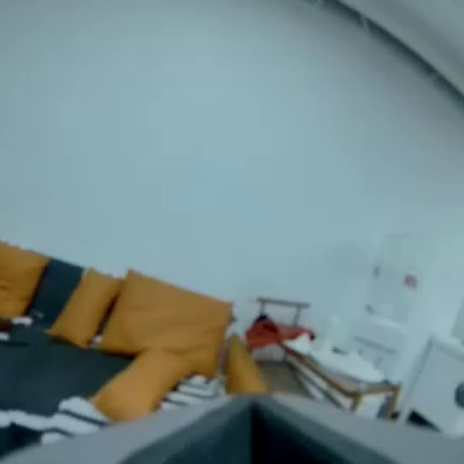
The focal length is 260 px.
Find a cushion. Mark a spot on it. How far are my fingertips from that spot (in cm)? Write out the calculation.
Where the fingertips would meet: at (265, 386), depth ≈ 11.0 cm
Cushion: at (154, 314), depth ≈ 108.4 cm
Forward = object depth - fingertip depth = 108.4 - 11.0 = 97.4 cm
Right of the fingertips ≈ -40.8 cm
Down from the fingertips ≈ 15.3 cm
Total distance = sqrt(forward^2 + right^2 + down^2) = sqrt(97.4^2 + (-40.8)^2 + 15.3^2) = 106.7 cm
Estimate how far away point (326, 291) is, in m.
1.464
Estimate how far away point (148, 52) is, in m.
1.087
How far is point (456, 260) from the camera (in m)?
1.686
